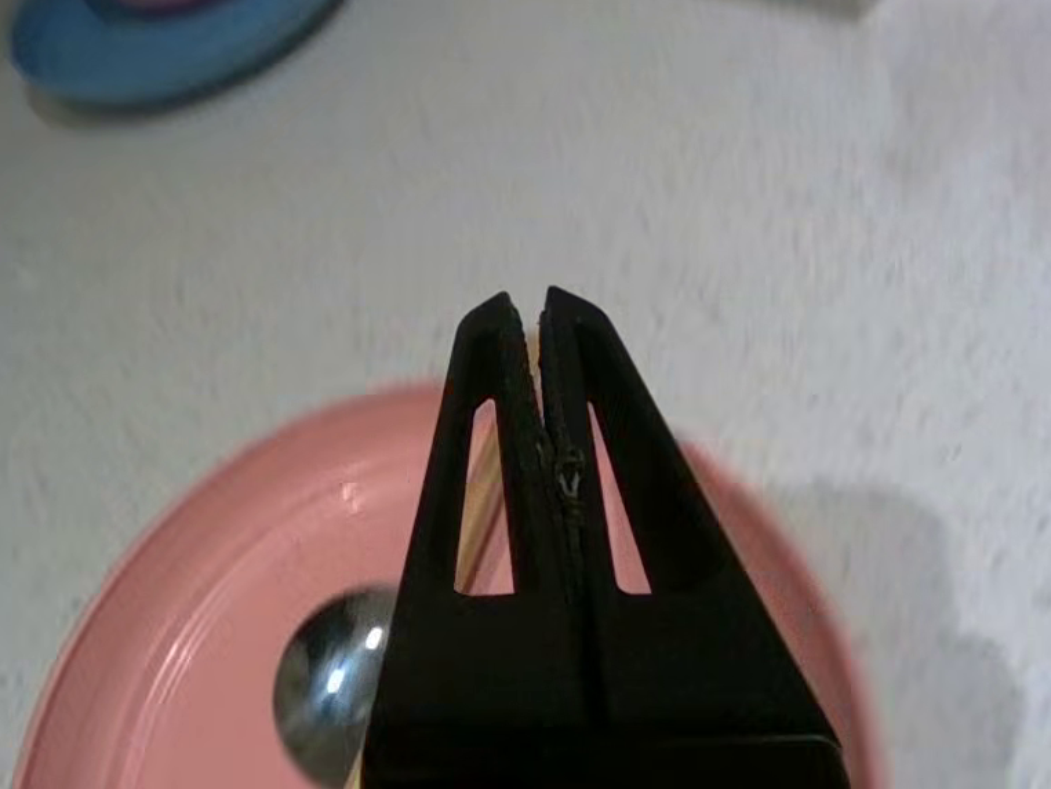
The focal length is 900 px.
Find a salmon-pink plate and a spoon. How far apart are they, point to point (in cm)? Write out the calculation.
Salmon-pink plate: at (192, 677), depth ~ 24.8 cm
Spoon: at (330, 687), depth ~ 23.3 cm
Difference across the image ~ 4.0 cm
Depth difference = 24.8 - 23.3 = 1.5 cm
Distance = sqrt(difference across the image**2 + depth difference**2) = sqrt(4.0**2 + 1.5**2) = 4.3 cm
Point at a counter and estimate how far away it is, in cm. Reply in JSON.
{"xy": [675, 181], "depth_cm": 30.7}
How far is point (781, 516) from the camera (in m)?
0.229
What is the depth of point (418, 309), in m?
0.310
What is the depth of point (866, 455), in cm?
23.1
